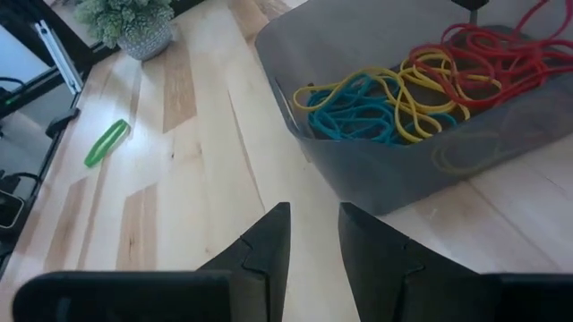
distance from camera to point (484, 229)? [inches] Approx. 5.9 inches
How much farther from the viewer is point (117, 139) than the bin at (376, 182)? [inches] Approx. 8.7 inches
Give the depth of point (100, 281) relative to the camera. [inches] Approx. 1.4 inches
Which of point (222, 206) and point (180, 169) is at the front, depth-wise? Point (222, 206)
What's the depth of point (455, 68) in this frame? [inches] Approx. 8.4 inches
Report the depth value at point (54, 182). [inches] Approx. 14.4 inches
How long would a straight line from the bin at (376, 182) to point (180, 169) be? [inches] Approx. 7.8 inches
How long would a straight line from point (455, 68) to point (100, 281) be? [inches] Approx. 9.6 inches
